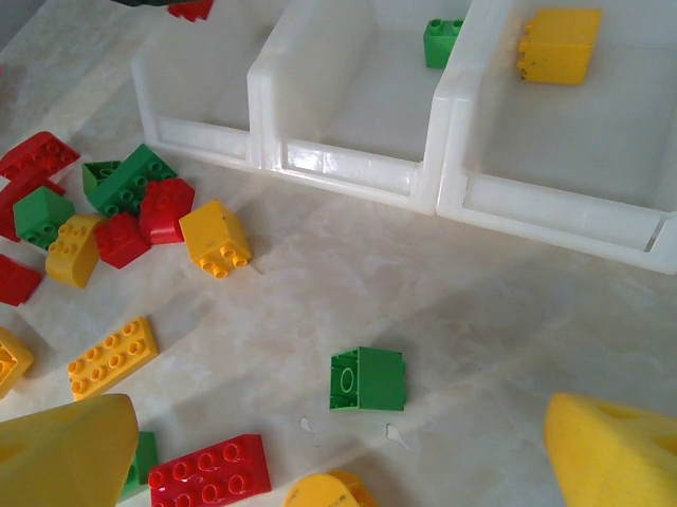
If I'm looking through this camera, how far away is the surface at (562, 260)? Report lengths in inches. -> 9.4 inches.
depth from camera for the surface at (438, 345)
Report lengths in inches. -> 9.4 inches.
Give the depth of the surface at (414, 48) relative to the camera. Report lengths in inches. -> 13.1 inches.
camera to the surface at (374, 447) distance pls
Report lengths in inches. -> 8.9 inches.
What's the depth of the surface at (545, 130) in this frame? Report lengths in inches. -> 10.7 inches.
